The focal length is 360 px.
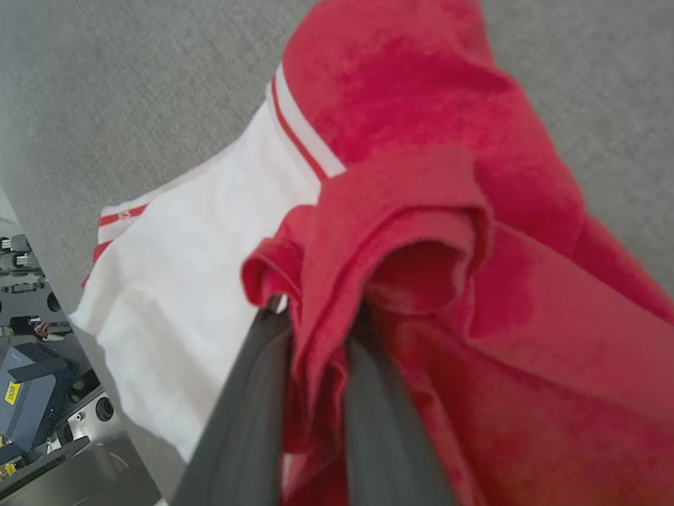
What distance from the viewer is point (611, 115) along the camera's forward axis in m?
0.111

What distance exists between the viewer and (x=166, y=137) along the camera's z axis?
0.148 m

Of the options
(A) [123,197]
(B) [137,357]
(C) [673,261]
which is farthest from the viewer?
(A) [123,197]

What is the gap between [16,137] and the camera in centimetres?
17.9

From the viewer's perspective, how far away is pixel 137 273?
13.8 centimetres

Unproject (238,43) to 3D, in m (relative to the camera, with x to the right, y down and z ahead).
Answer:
(-0.040, -0.085, 0.139)

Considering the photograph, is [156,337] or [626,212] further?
[156,337]

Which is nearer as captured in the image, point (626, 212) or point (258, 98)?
point (626, 212)

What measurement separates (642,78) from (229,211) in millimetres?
138

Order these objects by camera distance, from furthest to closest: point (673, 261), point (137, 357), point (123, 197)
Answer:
point (123, 197) > point (137, 357) > point (673, 261)

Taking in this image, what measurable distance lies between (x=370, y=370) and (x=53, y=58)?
22.1 cm

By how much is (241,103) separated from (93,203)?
9.0 centimetres

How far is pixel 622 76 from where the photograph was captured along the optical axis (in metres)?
0.111

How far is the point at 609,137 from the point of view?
0.111 meters

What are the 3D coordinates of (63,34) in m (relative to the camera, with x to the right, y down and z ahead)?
(-0.141, -0.113, 0.166)

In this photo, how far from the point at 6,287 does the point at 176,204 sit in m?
0.446

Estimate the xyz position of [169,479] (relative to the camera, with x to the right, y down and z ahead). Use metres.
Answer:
(-0.076, 0.104, 0.157)

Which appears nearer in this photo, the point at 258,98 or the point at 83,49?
the point at 258,98

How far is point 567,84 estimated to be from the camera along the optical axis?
11.3 centimetres

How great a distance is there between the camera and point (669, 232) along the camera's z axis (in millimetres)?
107

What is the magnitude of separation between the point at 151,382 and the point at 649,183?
175 mm

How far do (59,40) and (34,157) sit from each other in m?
0.062

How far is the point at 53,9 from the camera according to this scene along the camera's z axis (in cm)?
16.7
